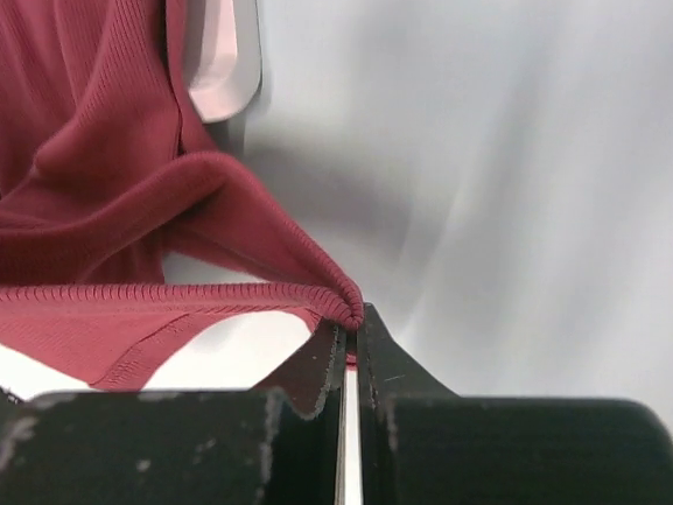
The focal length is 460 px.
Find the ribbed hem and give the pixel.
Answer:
[212, 292]

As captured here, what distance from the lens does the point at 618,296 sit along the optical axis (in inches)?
6.38

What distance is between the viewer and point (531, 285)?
173 millimetres

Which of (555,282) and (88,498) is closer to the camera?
(88,498)

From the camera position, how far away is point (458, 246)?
182 mm

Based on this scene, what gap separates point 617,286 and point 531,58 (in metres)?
0.088

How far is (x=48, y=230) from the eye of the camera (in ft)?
0.546

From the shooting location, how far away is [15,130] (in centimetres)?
20.3

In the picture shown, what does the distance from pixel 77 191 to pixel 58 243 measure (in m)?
0.036

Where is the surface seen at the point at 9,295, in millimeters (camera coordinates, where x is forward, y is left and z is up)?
(127, 89, -12)

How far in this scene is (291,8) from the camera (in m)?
0.193

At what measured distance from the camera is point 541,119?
0.533ft

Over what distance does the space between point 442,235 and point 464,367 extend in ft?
0.188

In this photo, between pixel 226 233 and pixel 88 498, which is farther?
pixel 226 233

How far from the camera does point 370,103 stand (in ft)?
0.612

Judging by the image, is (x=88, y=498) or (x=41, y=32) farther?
(x=41, y=32)

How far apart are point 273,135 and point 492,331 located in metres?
0.127

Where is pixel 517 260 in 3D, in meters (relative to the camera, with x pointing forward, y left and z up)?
(0.174, -0.070, -0.003)
